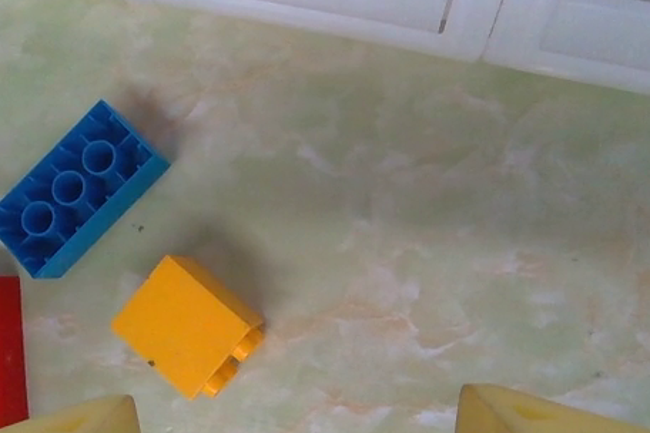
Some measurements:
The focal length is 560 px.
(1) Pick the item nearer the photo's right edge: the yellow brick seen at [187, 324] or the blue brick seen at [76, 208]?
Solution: the yellow brick
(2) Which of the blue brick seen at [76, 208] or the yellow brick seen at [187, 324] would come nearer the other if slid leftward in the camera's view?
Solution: the yellow brick
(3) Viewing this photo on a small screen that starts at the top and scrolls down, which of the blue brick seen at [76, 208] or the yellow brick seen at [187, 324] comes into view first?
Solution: the blue brick
